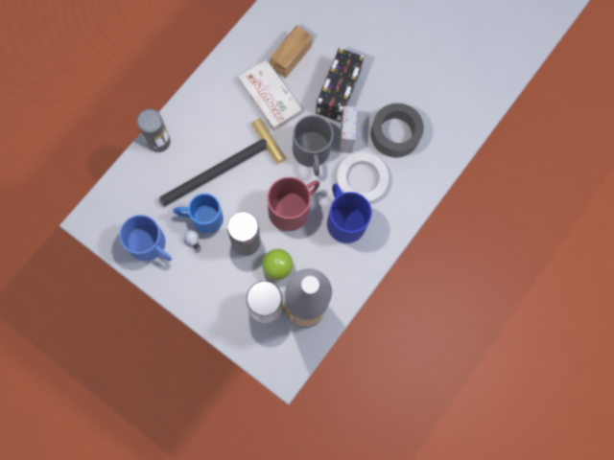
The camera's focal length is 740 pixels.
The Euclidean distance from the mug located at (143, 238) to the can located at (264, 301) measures 0.33 metres.
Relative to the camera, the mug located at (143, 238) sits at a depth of 1.62 metres.
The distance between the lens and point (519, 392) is 2.33 metres.
